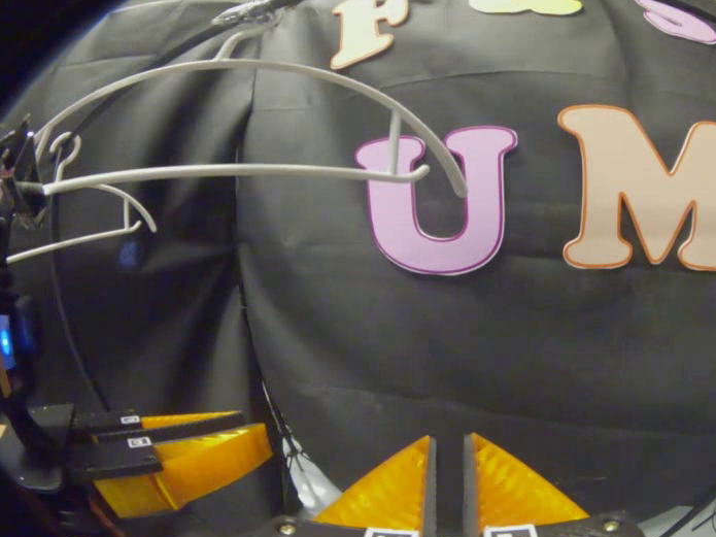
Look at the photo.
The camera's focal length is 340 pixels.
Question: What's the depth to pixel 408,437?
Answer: about 68.0 cm

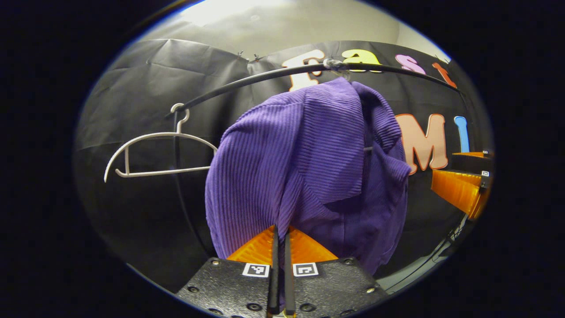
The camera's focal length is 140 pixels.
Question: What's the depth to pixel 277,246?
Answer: about 9.4 cm

